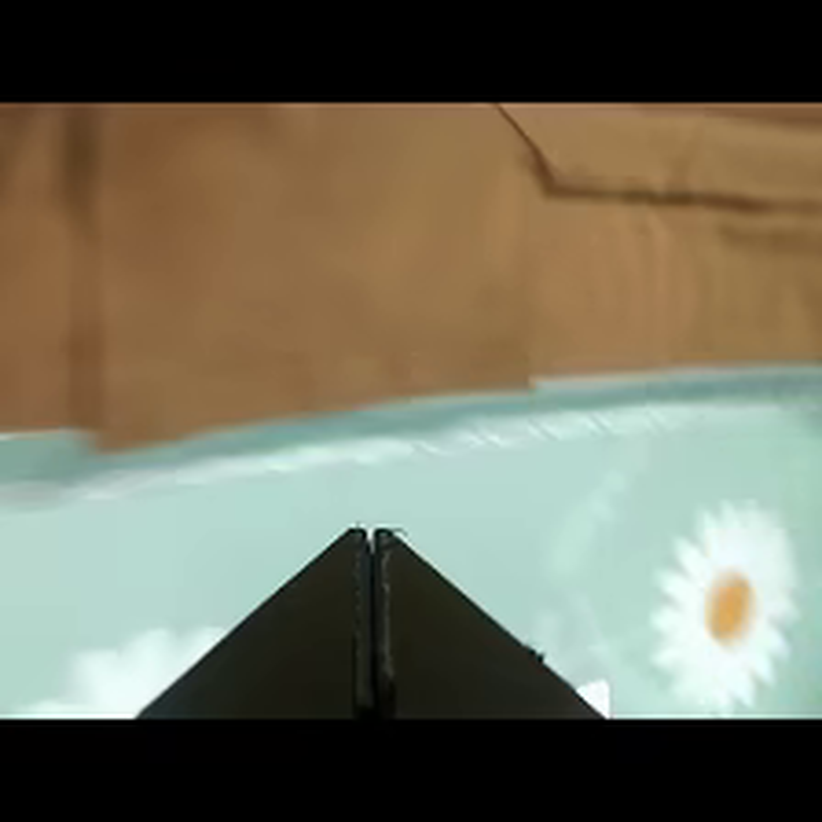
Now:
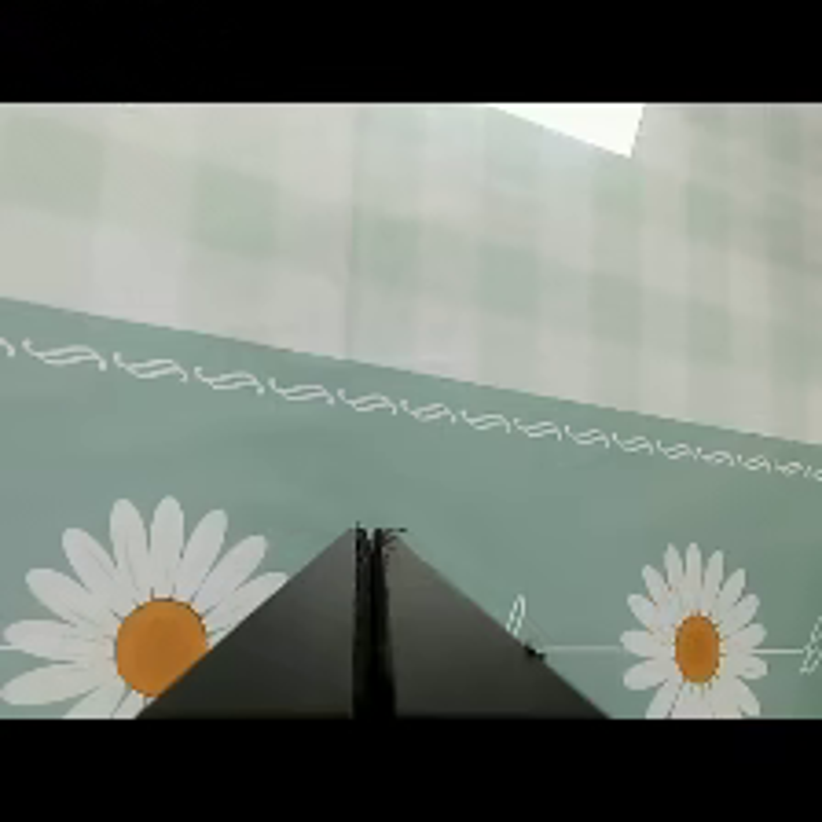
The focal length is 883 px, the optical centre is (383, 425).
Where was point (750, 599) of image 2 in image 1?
[784, 550]
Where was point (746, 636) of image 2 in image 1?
[779, 589]
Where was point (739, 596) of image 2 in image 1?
[773, 550]
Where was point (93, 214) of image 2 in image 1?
out of view
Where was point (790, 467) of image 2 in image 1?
out of view
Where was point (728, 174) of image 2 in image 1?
out of view
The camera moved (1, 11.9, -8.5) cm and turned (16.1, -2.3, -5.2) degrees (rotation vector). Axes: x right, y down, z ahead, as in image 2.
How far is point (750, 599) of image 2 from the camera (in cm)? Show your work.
Match in image 1: (784, 550)
Lens distortion: small
With the camera's turn undone = (784, 550) rotated by (-16.1, 2.3, 5.2) degrees = (841, 870)
Disparity in y = 870 - 599 = 271 px
Pixels from centre = 870 - 425 = 445 px
Depth = (focal length · move down - pixels from centre · move ahead) / disparity = (883 · 11.9 - 445 · (-8.5)) / 271 = (10507.7 - (-3782.5)) / 271 = 14290.2 / 271 = 52.7 cm
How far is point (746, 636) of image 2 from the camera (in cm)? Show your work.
Match in image 1: (779, 589)
Lens distortion: small
With the camera's turn undone = (779, 589) rotated by (-16.1, 2.3, 5.2) degrees = (837, 918)
Disparity in y = 918 - 636 = 282 px
Pixels from centre = 918 - 425 = 493 px
Depth = (focal length · move down - pixels from centre · move ahead) / disparity = (883 · 11.9 - 493 · (-8.5)) / 282 = (10507.7 - (-4190.5)) / 282 = 14698.2 / 282 = 52.1 cm
